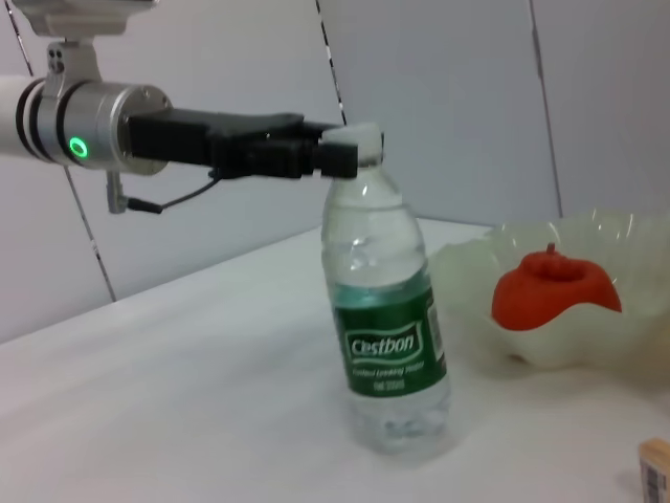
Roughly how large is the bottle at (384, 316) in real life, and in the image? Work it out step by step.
True span ≈ 19.3 cm
Endpoints: (349, 127), (410, 450)
Span in the image = √((410 − 349)² + (450 − 127)²) = 329 px
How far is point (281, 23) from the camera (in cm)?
90.1
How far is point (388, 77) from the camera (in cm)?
84.0
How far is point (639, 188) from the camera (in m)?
0.576
